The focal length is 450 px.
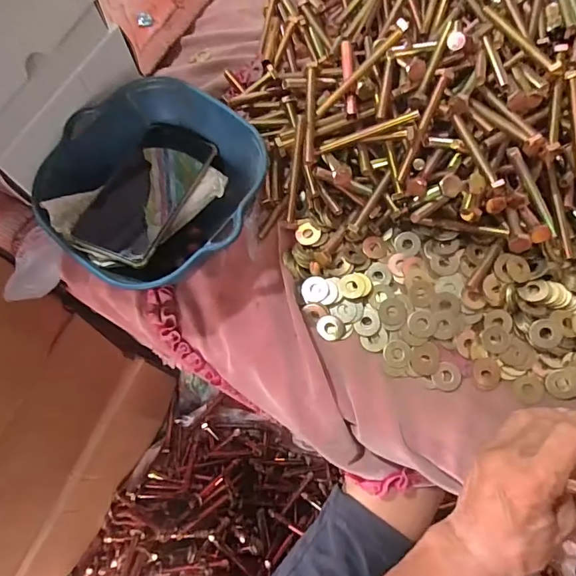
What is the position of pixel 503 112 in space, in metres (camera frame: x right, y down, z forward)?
(0.193, -0.158, 0.400)

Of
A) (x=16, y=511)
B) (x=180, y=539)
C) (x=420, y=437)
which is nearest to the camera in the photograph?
(x=420, y=437)

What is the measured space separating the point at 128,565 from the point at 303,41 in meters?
0.739

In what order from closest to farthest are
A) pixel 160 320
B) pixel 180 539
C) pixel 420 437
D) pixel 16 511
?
pixel 420 437, pixel 160 320, pixel 16 511, pixel 180 539

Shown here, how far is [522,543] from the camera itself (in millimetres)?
309

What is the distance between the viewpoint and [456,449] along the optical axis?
0.379 meters

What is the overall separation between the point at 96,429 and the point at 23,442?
0.159 m

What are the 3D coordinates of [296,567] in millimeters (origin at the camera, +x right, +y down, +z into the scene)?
(9, 274, 437)

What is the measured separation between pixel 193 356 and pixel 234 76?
0.312 metres

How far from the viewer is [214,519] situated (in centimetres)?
69.2

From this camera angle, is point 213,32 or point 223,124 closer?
point 223,124

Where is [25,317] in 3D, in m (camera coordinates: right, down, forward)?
(-0.264, 0.030, 0.448)

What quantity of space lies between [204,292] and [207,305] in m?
0.013

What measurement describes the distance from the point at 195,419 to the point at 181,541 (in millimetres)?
207

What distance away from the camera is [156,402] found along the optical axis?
0.789 m

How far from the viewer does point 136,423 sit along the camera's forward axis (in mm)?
752

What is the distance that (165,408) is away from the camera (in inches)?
32.30

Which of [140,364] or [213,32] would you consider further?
[140,364]

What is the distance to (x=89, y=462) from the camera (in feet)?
2.179

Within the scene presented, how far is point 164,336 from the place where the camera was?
1.407 feet

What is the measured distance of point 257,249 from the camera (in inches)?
17.36

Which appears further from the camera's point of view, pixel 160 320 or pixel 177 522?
pixel 177 522

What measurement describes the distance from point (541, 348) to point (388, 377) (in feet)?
0.456
